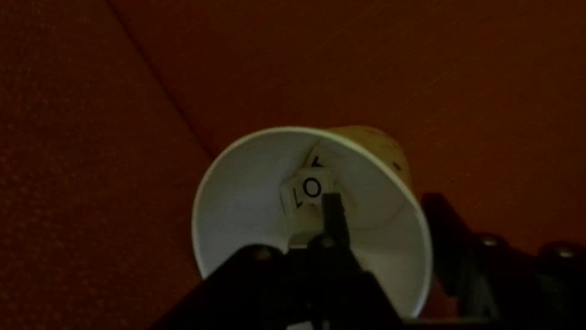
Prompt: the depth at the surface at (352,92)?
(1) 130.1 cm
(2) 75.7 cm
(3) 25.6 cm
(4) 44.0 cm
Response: 3

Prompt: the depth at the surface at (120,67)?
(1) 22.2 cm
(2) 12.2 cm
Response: 1

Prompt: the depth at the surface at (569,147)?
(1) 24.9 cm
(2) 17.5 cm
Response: 1

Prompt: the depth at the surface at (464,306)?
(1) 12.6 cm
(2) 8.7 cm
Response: 1

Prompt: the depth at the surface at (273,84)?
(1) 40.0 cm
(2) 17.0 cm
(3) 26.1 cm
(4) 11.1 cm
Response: 3

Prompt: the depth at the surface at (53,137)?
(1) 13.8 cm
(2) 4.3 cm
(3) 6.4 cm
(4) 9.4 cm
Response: 1

